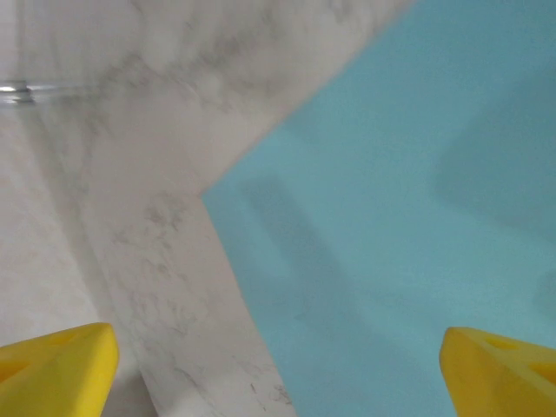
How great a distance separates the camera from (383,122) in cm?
11.8

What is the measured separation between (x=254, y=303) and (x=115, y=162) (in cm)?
22.0

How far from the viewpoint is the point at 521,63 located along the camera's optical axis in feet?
0.283

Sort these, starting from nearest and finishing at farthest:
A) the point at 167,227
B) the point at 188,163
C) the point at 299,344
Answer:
1. the point at 299,344
2. the point at 188,163
3. the point at 167,227

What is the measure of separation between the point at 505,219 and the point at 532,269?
16mm

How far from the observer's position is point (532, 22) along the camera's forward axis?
0.083 meters

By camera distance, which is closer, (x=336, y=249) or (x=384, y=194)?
(x=384, y=194)

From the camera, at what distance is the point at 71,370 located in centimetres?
7.5

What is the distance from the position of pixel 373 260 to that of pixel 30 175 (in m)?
0.655

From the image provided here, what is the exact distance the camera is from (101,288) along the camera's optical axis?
601 millimetres

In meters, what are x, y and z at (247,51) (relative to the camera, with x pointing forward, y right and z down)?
(0.158, -0.014, -0.074)

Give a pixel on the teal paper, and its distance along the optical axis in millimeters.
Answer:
(417, 174), 115 millimeters

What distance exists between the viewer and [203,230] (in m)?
0.239

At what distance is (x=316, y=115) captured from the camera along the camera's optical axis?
0.139 m

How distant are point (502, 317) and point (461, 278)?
0.053 feet

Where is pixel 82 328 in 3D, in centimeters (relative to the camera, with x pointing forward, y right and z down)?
(8.5, -4.9, 3.0)

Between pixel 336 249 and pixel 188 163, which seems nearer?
pixel 336 249

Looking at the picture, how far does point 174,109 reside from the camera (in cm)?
22.2
